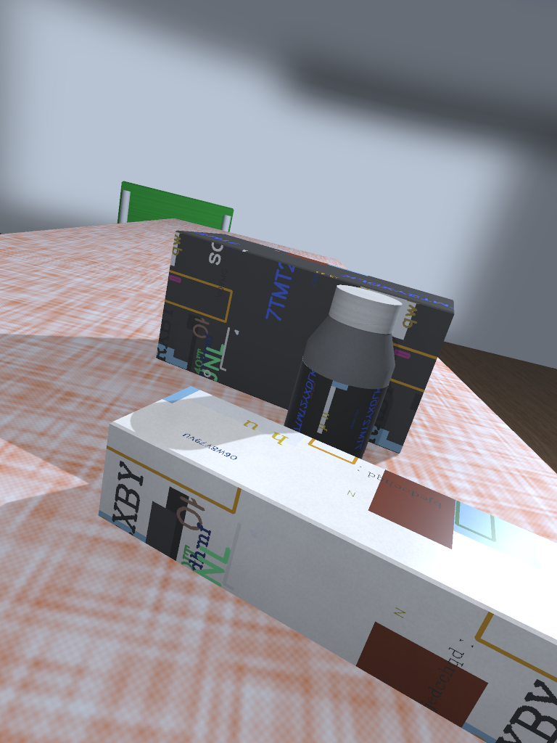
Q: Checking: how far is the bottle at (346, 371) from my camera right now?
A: About 18.7 centimetres
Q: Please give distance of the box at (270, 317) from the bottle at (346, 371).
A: About 9.2 centimetres
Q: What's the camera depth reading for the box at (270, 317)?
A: About 26.6 centimetres
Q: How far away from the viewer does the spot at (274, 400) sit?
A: About 27.9 centimetres
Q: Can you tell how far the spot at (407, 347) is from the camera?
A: About 24.1 centimetres
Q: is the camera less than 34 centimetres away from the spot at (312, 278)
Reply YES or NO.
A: YES
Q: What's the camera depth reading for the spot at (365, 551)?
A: About 11.6 centimetres
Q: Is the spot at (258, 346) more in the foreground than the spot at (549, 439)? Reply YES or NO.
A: YES
